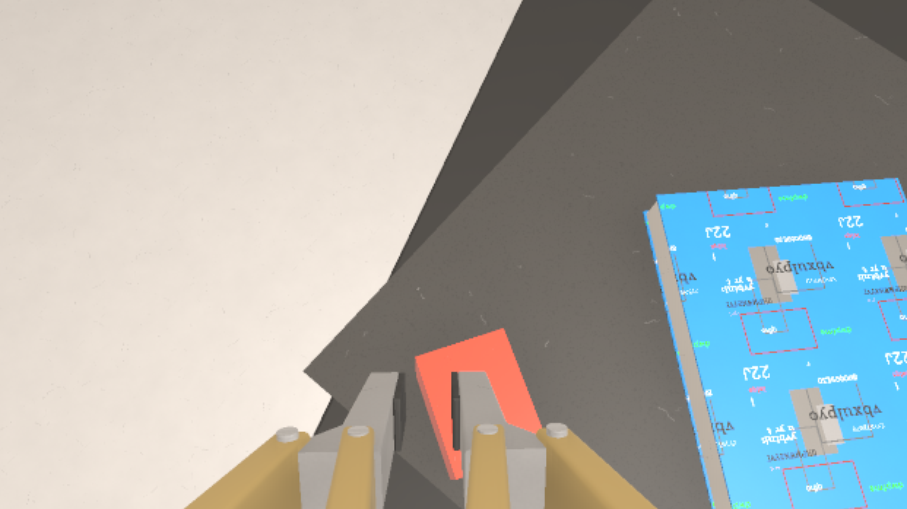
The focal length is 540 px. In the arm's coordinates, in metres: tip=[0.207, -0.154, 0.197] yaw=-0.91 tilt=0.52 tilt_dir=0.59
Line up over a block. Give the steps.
Block: pixel (473, 359)
Going straight down, the gripper lands at: (425, 431)
Gap right in the image ≈ 0.023 m
Gap up in the image ≈ 0.029 m
Image right, in the arm's axes = (cos(yaw), sin(yaw)) = (cos(-0.91), sin(-0.91)) = (0.614, -0.790)
Image up, in the arm's axes = (-sin(yaw), cos(yaw)) = (0.790, 0.614)
Move = gap right × image right + gap up × image up = 0.023 × (0.614, -0.790) + 0.029 × (0.790, 0.614) = (0.037, 0.000) m
Target = tip + move = (0.207, -0.154) + (0.037, 0.000) = (0.244, -0.154) m
Distance to move = √(0.037² + 0.000²) = 0.037 m
Lined up before the move (within 0.02 m)? 0.037 ≥ 0.02, so no
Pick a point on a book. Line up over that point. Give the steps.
Book: pixel (834, 404)
Going straight down, the gripper lands at: (425, 431)
Gap right in the image ≈ 0.215 m
Gap up in the image ≈ 0.010 m
Image right, in the arm's axes = (cos(yaw), sin(yaw)) = (cos(-0.91), sin(-0.91)) = (0.614, -0.790)
Image up, in the arm's axes = (-sin(yaw), cos(yaw)) = (0.790, 0.614)
Move = gap right × image right + gap up × image up = 0.215 × (0.614, -0.790) + 0.010 × (0.790, 0.614) = (0.140, -0.164) m
Target = tip + move = (0.207, -0.154) + (0.140, -0.164) = (0.347, -0.318) m
Distance to move = √(0.140² + (-0.164)²) = 0.216 m
Lined up before the move (within 0.02 m)? 0.216 ≥ 0.02, so no
